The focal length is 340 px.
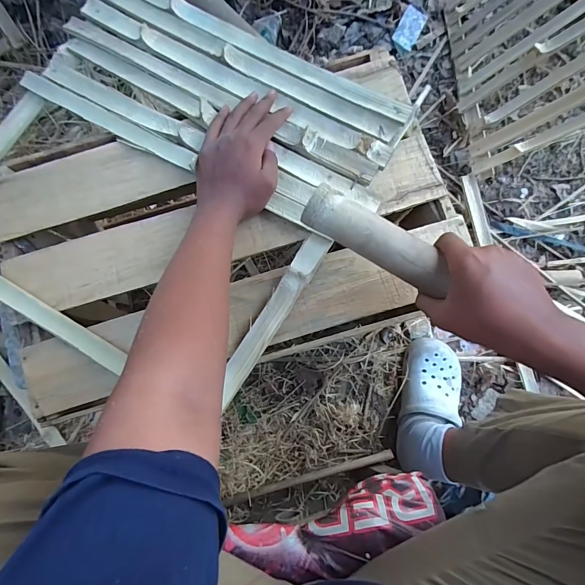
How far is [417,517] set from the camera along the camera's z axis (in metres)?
0.496

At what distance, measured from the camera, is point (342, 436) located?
0.719 meters

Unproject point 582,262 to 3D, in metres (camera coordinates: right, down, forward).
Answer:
(0.606, -0.062, 0.772)

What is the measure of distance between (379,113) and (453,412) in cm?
54.5

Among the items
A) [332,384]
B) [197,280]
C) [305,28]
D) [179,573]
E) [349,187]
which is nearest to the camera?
[179,573]

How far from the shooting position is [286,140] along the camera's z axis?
44.6 centimetres

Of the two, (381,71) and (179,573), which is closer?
(179,573)

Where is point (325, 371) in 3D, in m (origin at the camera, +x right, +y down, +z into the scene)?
(0.067, 0.169, 0.738)

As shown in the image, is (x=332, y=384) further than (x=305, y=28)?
No

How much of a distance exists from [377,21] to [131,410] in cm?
104.3

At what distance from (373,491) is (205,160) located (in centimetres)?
52.5

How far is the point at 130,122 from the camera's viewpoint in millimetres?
452

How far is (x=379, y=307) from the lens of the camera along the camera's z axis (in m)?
0.438

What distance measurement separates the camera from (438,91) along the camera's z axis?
0.846m

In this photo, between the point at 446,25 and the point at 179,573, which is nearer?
the point at 179,573

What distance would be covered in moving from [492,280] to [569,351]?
0.249 ft

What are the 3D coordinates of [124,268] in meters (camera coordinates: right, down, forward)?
(-0.222, -0.032, 0.435)

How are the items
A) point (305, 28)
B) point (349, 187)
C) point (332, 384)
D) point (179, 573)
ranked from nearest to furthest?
1. point (179, 573)
2. point (349, 187)
3. point (332, 384)
4. point (305, 28)

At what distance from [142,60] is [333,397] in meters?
0.677

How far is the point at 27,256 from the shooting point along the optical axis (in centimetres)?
43.3

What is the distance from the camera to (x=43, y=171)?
0.446 meters

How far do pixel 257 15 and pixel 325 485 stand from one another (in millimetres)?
1122

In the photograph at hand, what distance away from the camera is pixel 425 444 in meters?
0.621
